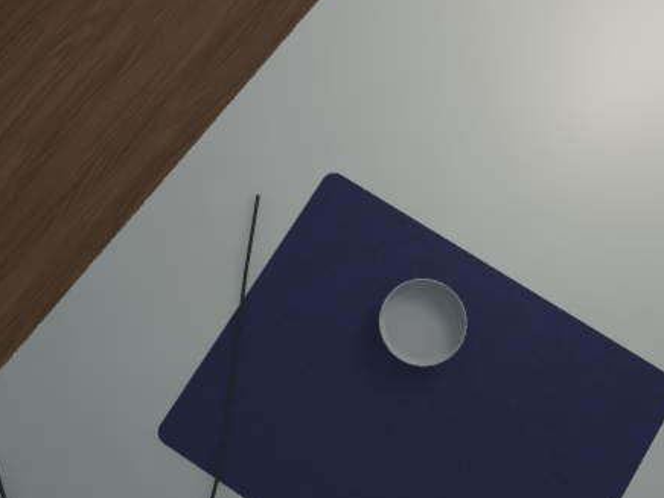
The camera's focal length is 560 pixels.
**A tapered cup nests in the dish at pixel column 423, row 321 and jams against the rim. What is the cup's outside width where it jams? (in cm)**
8.7

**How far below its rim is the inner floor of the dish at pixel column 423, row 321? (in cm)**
1.9

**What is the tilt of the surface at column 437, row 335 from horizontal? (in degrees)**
0

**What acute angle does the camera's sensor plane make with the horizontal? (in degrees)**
11

